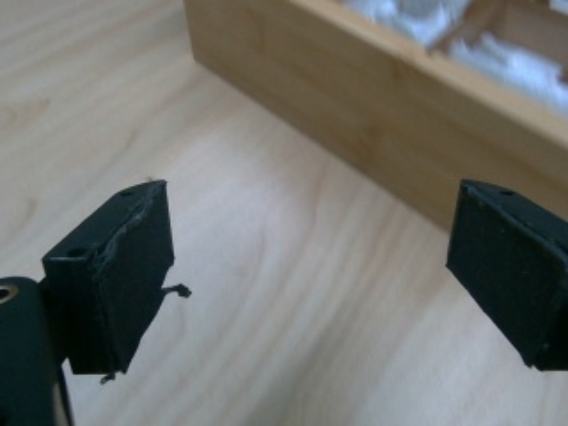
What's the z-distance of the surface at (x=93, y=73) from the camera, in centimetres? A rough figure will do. approximately 25 cm
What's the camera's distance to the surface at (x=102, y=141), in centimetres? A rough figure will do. approximately 22 cm
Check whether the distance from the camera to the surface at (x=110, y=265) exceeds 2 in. yes
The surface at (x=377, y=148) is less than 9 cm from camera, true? no
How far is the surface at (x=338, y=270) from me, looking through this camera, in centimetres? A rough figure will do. approximately 18 cm
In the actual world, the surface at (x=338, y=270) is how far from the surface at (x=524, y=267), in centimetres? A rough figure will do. approximately 11 cm
